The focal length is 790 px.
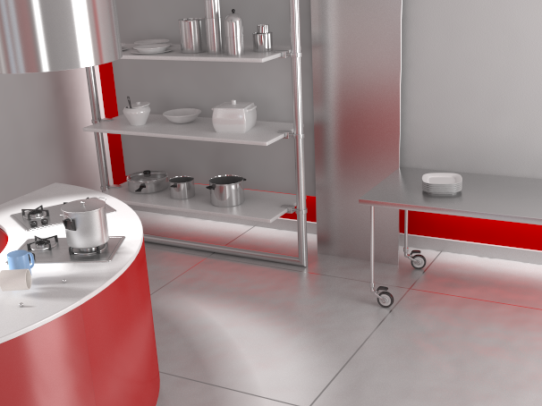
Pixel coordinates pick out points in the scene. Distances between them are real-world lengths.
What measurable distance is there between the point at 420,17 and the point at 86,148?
9.73ft

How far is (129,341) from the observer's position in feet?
10.8

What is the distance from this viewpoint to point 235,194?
17.7 feet

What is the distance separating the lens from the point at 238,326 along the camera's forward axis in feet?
15.1

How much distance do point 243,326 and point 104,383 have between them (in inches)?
61.6

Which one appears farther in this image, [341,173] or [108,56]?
[341,173]

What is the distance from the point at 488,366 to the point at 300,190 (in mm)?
1763

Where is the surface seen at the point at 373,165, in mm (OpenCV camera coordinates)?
(670, -240, 5233)

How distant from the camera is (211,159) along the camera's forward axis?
5.91 m

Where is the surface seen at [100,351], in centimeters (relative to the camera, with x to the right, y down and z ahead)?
(-67, 58, 307)

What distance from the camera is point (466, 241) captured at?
18.0ft

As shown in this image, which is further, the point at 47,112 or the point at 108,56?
the point at 47,112

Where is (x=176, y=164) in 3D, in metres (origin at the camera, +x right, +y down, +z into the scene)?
(-0.72, -0.29, 6.07)

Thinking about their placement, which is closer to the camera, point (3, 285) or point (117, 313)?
point (3, 285)

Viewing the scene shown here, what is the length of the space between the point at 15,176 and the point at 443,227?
10.2 feet

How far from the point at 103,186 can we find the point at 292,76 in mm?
1850

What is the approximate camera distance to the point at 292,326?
4.56 metres

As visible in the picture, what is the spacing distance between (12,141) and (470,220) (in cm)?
330

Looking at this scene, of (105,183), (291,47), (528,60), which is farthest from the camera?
(105,183)

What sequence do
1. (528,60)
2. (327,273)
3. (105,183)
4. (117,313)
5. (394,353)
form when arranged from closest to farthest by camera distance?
(117,313) → (394,353) → (528,60) → (327,273) → (105,183)

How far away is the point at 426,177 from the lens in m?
4.68

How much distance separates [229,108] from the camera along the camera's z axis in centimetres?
520

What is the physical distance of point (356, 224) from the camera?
5420mm
